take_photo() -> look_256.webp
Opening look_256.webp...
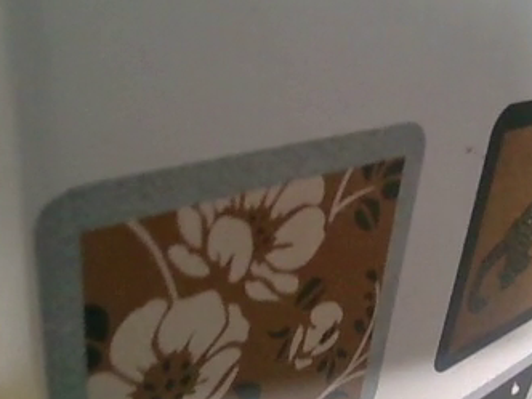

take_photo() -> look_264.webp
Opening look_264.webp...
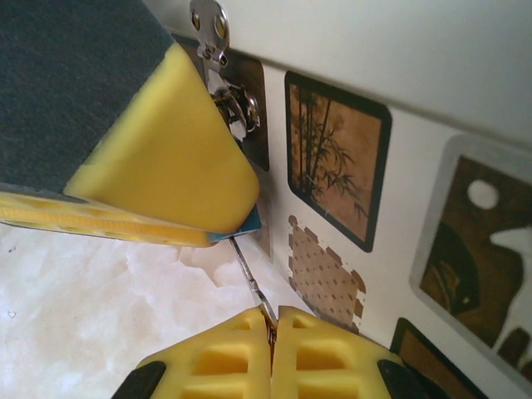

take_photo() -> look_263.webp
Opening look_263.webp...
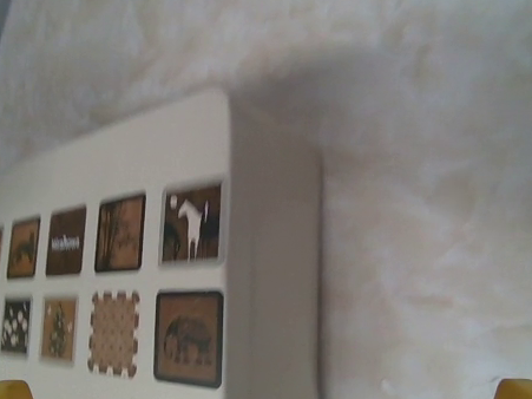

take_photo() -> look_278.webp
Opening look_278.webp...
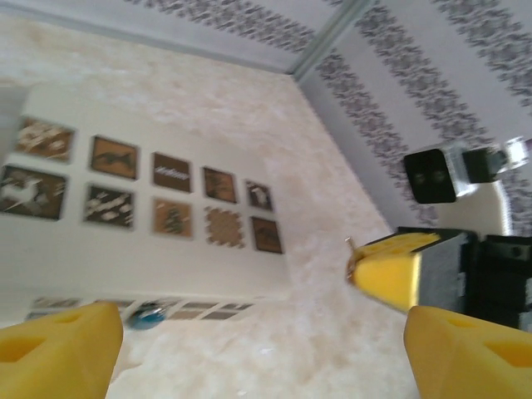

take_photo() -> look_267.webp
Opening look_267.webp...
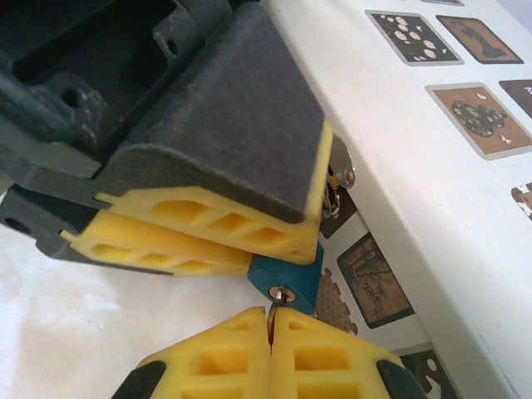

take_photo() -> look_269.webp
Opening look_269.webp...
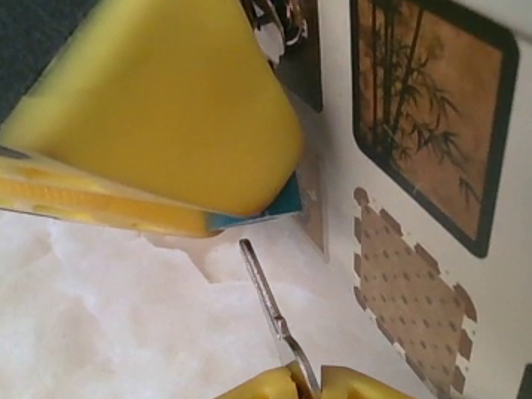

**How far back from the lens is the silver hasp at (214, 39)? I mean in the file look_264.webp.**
8.2 cm.

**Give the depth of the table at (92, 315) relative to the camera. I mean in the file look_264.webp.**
18.8 cm.

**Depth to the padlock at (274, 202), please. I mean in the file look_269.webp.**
9.1 cm.

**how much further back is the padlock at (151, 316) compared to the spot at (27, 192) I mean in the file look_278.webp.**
5.1 cm.

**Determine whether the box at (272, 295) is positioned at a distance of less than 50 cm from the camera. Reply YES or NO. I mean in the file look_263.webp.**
YES.

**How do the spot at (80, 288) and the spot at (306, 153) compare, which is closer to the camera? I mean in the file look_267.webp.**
The spot at (306, 153).

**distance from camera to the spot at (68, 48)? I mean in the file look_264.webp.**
5.6 cm.

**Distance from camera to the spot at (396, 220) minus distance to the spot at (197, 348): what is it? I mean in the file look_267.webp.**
2.6 cm.

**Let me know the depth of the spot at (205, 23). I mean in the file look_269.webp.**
6.9 cm.

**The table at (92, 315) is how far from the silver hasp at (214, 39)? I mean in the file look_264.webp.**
17.4 cm.

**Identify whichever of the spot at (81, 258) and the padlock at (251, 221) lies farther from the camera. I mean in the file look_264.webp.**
The spot at (81, 258).

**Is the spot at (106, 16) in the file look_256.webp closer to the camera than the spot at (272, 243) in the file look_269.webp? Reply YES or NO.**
YES.

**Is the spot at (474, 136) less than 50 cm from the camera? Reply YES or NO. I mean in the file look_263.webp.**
YES.

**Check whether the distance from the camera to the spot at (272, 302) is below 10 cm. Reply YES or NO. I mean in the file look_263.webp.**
NO.

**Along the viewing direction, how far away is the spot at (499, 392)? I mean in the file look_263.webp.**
9.1 cm.

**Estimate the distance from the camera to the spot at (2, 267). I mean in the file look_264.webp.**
22.8 cm.

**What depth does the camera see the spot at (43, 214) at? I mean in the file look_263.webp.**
28.2 cm.

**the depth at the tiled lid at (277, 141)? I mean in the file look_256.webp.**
7.1 cm.

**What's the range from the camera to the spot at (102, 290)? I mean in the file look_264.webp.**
19.8 cm.

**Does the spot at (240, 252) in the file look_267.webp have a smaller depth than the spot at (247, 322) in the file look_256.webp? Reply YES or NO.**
NO.

